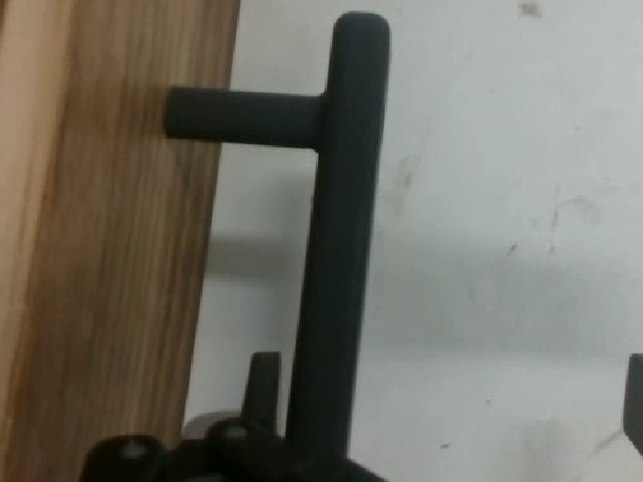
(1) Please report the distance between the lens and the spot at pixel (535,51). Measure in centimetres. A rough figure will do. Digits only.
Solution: 26
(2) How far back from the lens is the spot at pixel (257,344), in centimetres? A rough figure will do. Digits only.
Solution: 26
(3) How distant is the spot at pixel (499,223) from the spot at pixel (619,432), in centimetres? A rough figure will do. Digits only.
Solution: 7
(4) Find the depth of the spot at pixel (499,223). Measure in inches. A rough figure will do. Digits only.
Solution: 10
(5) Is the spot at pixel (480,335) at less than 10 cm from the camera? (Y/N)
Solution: N
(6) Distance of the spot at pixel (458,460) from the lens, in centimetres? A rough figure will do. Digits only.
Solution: 24
